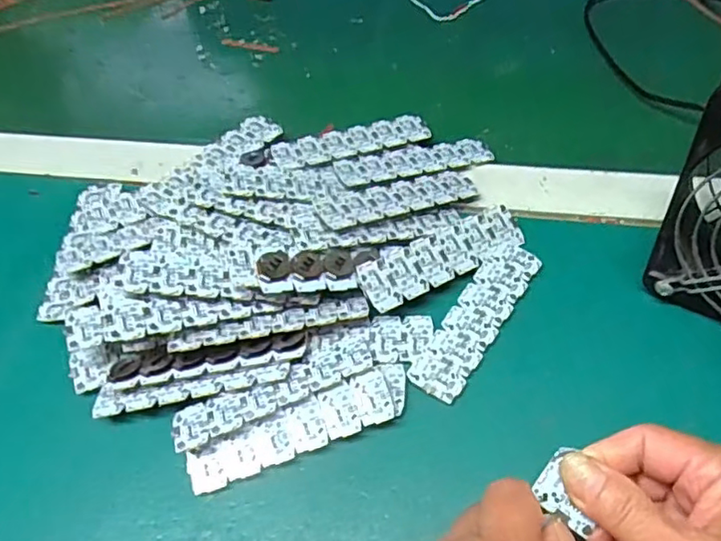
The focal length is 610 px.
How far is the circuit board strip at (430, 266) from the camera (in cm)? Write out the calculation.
Edges: (363, 293), (513, 220)
Real span ≈ 9.8 cm
Apparent span = √((513 − 363)² + (293 − 220)²) = 167 px
Depth = focal length × real span / apparent span = 610 × 9.8 / 167 = 35.8 cm
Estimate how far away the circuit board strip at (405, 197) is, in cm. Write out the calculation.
Edges: (318, 216), (471, 181)
Real span ≈ 9.8 cm
Apparent span = √((471 − 318)² + (216 − 181)²) = 157 px
Depth = focal length × real span / apparent span = 610 × 9.8 / 157 = 38.1 cm
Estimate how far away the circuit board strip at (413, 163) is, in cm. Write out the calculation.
Edges: (336, 175), (488, 148)
Real span ≈ 10.3 cm
Apparent span = √((488 − 336)² + (175 − 148)²) = 154 px
Depth = focal length × real span / apparent span = 610 × 10.3 / 154 = 40.8 cm
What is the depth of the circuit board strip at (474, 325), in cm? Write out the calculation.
Edges: (521, 247), (427, 394)
Real span ≈ 10.0 cm
Apparent span = √((521 − 427)² + (394 − 247)²) = 174 px
Depth = focal length × real span / apparent span = 610 × 10.0 / 174 = 35.1 cm
